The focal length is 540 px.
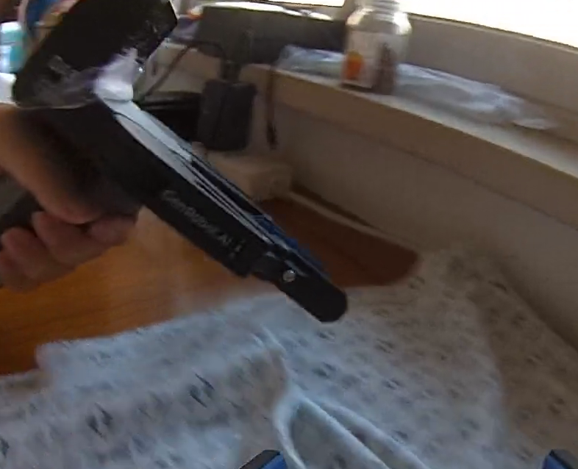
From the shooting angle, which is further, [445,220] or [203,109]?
[203,109]

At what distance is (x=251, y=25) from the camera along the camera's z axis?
566 mm

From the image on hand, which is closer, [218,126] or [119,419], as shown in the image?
[119,419]

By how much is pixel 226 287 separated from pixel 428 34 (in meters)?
0.342

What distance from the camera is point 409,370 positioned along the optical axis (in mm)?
266

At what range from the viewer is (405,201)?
1.439ft

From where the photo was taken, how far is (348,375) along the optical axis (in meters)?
0.259

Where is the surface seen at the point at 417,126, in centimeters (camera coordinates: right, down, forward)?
(8.7, -7.7, 38.0)

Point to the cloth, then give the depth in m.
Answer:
(125, 426), 0.211 m

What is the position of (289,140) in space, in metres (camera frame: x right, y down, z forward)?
(-0.002, -0.097, 0.566)

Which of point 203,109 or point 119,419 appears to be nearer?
point 119,419

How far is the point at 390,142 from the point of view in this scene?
40.5 centimetres

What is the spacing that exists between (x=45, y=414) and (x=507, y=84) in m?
0.427

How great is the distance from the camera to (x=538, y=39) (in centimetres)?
44.2

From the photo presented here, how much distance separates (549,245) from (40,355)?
12.03 inches

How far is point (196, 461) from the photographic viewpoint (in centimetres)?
19.7

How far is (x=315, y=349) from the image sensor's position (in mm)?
279

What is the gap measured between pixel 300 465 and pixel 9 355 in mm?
178
